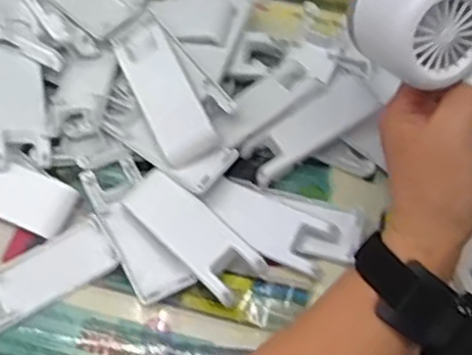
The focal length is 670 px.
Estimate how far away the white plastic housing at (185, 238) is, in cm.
45.1
